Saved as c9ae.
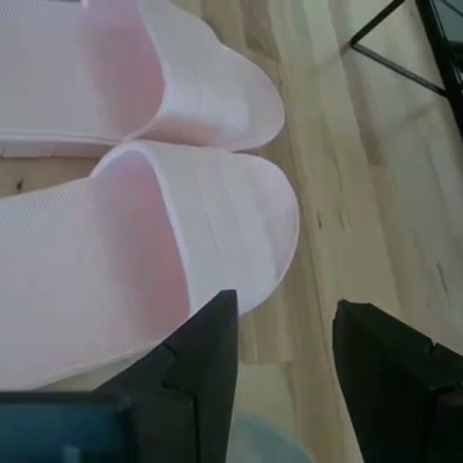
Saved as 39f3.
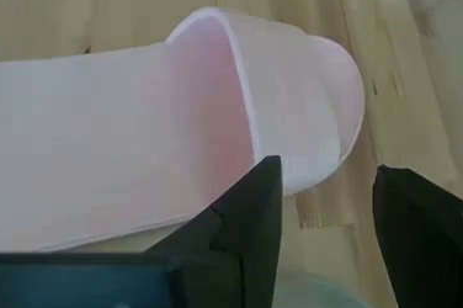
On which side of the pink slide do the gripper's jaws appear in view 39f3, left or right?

right

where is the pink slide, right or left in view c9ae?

left

